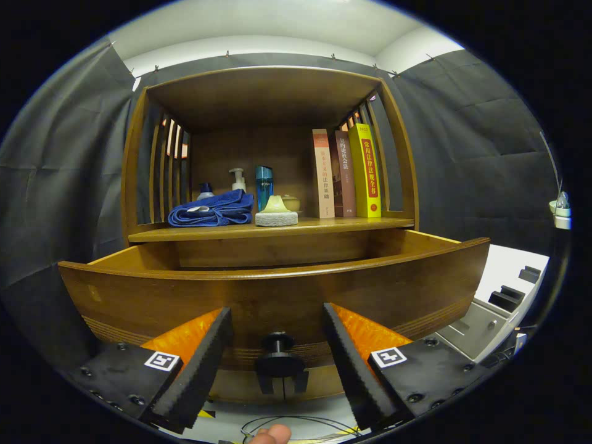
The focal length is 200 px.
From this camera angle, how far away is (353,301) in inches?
5.91

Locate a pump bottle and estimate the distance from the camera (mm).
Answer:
(238,180), 636 mm

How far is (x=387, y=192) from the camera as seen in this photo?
0.461 metres

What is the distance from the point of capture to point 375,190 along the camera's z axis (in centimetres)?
47.8

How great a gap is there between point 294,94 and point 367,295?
1.859 ft

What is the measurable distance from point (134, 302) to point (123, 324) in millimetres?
53

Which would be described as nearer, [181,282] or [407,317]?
[181,282]

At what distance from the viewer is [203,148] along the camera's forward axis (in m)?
0.643

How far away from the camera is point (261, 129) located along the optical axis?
67.1 centimetres

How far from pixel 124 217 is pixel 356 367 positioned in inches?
16.54

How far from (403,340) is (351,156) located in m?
0.541

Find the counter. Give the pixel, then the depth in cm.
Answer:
(341, 226), 33.6 cm

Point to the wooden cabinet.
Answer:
(138, 154)

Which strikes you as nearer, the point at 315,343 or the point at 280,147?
the point at 315,343

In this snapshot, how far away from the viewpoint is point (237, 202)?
1.531ft

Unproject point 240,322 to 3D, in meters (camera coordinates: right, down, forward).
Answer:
(-0.042, 0.093, 0.139)

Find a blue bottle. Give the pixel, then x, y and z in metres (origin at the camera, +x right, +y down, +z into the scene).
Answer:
(263,185), at (-0.100, -0.134, 0.622)

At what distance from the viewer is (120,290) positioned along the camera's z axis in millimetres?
122

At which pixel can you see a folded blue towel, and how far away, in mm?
(212, 209), 420 mm

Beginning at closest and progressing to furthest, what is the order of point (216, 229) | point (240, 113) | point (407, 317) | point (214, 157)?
point (407, 317)
point (216, 229)
point (240, 113)
point (214, 157)

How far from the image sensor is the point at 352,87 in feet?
1.339

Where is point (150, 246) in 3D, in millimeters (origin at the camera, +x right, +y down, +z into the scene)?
(-292, 56, 328)
